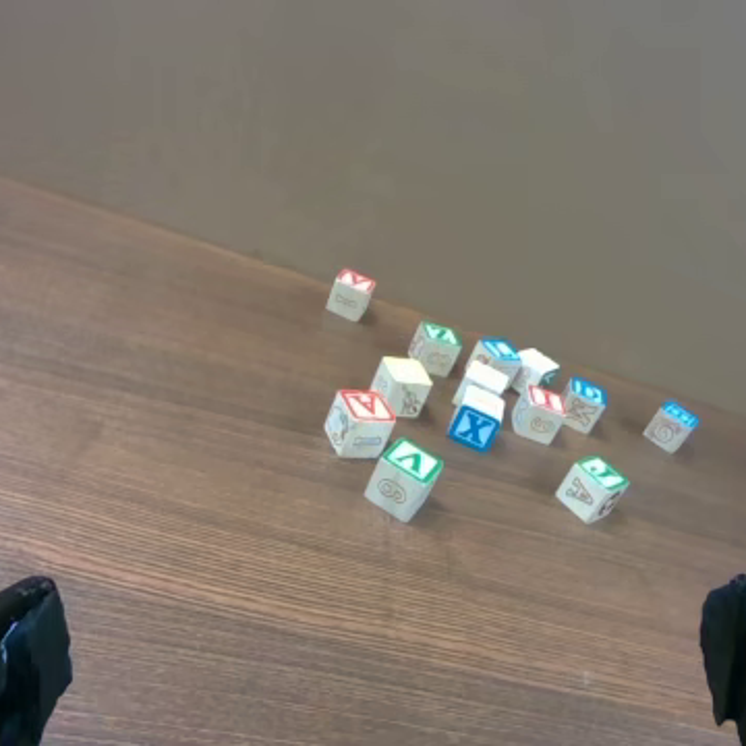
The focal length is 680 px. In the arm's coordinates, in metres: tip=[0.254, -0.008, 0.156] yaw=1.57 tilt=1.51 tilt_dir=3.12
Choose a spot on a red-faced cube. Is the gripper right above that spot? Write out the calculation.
Red-faced cube: pixel (357, 421)
Going straight down, the gripper lands: below the picture
Error right in the picture ≈ 0.029 m
Error up in the picture ≈ 0.269 m
Picture right, in the arm's axes = (cos(yaw), sin(yaw)) = (cos(1.57), sin(1.57)) = (0.001, 1.000)
Picture up, in the arm's axes = (-sin(yaw), cos(yaw)) = (-1.000, 0.001)
Move = error right × picture right + error up × picture up = 0.029 × (0.001, 1.000) + 0.269 × (-1.000, 0.001) = (-0.269, 0.029) m
Target = tip + move = (0.254, -0.008) + (-0.269, 0.029) = (-0.015, 0.021) m
Distance to move = √((-0.269)² + 0.029²) = 0.271 m
Lined up (within 0.02 m)? 0.271 ≥ 0.02, so no
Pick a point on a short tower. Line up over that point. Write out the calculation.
Short tower: pixel (481, 405)
Going straight down, the gripper lands: below the picture
Error right in the picture ≈ 0.114 m
Error up in the picture ≈ 0.328 m
Picture right, in the arm's axes = (cos(yaw), sin(yaw)) = (cos(1.57), sin(1.57)) = (0.001, 1.000)
Picture up, in the arm's axes = (-sin(yaw), cos(yaw)) = (-1.000, 0.001)
Move = error right × picture right + error up × picture up = 0.114 × (0.001, 1.000) + 0.328 × (-1.000, 0.001) = (-0.328, 0.114) m
Target = tip + move = (0.254, -0.008) + (-0.328, 0.114) = (-0.074, 0.106) m
Distance to move = √((-0.328)² + 0.114²) = 0.347 m
Lined up before moving (within 0.02 m)? 0.347 ≥ 0.02, so no
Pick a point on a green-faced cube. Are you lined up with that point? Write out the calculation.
Green-faced cube: pixel (405, 475)
Going straight down, the gripper lands: below the picture
Error right in the picture ≈ 0.059 m
Error up in the picture ≈ 0.230 m
Picture right, in the arm's axes = (cos(yaw), sin(yaw)) = (cos(1.57), sin(1.57)) = (0.001, 1.000)
Picture up, in the arm's axes = (-sin(yaw), cos(yaw)) = (-1.000, 0.001)
Move = error right × picture right + error up × picture up = 0.059 × (0.001, 1.000) + 0.230 × (-1.000, 0.001) = (-0.230, 0.059) m
Target = tip + move = (0.254, -0.008) + (-0.230, 0.059) = (0.024, 0.051) m
Distance to move = √((-0.230)² + 0.059²) = 0.237 m
Lined up (within 0.02 m)? 0.237 ≥ 0.02, so no
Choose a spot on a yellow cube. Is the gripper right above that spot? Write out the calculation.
Yellow cube: pixel (400, 384)
Going straight down, the gripper lands: below the picture
Error right in the picture ≈ 0.056 m
Error up in the picture ≈ 0.327 m
Picture right, in the arm's axes = (cos(yaw), sin(yaw)) = (cos(1.57), sin(1.57)) = (0.001, 1.000)
Picture up, in the arm's axes = (-sin(yaw), cos(yaw)) = (-1.000, 0.001)
Move = error right × picture right + error up × picture up = 0.056 × (0.001, 1.000) + 0.327 × (-1.000, 0.001) = (-0.327, 0.056) m
Target = tip + move = (0.254, -0.008) + (-0.327, 0.056) = (-0.073, 0.048) m
Distance to move = √((-0.327)² + 0.056²) = 0.332 m
Lined up (within 0.02 m)? 0.332 ≥ 0.02, so no
